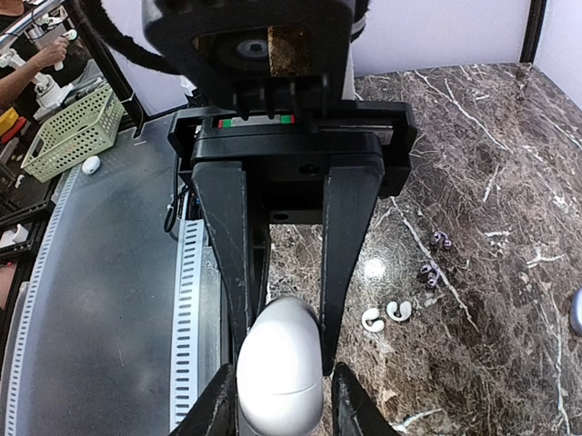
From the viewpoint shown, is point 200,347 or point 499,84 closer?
point 200,347

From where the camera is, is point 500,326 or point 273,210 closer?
point 273,210

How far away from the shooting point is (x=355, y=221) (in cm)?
10.1

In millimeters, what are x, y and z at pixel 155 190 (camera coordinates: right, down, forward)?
(-228, -52, 529)

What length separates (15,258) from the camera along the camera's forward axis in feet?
1.721

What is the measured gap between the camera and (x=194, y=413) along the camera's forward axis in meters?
0.063

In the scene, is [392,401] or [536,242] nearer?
[392,401]

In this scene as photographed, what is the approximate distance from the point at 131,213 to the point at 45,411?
0.377m

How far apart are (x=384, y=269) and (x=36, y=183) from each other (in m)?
0.893

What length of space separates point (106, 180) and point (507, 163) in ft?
2.482

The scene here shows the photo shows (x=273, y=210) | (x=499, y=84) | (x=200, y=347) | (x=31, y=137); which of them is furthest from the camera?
(x=31, y=137)

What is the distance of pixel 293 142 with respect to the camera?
0.354ft

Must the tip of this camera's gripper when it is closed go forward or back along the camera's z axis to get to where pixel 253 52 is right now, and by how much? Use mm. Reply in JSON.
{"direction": "back", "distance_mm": 42}

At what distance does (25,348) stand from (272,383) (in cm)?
59.5

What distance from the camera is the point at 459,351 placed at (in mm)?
284

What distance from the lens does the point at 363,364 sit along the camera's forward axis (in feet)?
0.999

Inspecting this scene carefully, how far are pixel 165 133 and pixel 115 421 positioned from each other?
55.5 centimetres

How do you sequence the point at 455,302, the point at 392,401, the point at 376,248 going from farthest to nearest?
the point at 376,248, the point at 455,302, the point at 392,401

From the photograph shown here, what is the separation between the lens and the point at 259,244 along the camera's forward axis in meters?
0.133

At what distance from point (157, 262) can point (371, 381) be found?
33.4cm

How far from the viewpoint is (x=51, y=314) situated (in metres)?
0.425

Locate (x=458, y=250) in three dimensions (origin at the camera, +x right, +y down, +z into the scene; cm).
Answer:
(22.3, 4.0, 35.0)

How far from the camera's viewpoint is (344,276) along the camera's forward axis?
0.332ft

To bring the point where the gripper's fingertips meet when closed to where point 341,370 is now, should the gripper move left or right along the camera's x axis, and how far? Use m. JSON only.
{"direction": "right", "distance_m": 0.017}

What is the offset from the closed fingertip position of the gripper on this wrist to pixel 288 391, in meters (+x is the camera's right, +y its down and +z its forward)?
(0.001, -0.008, -0.024)

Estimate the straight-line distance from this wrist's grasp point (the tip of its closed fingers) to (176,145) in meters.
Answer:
0.100

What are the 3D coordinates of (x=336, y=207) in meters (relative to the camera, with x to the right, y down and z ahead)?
(0.018, -0.004, 0.102)
